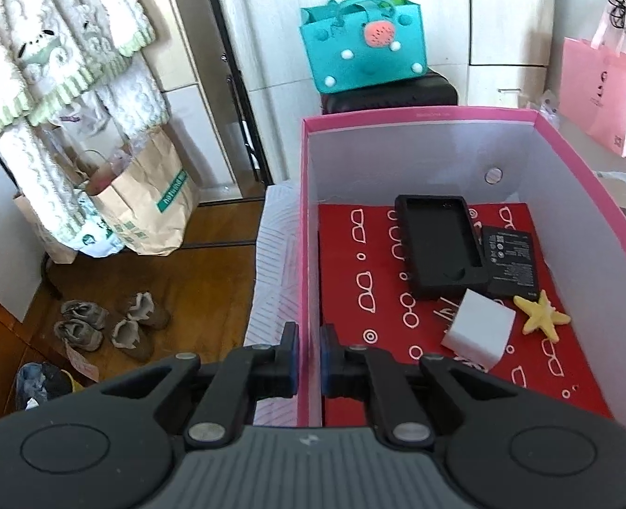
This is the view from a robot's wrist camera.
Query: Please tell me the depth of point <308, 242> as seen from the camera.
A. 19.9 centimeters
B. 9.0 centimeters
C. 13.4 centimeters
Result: A.
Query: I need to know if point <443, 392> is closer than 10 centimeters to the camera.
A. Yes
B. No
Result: A.
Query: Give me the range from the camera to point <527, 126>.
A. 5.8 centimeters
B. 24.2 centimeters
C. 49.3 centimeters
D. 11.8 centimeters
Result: B.
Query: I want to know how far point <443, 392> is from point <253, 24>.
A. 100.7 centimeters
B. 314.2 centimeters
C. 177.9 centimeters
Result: A.
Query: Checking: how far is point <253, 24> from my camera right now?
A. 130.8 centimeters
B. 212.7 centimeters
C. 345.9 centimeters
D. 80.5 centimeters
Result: D.
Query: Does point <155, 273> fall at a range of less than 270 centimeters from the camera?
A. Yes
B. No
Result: A.
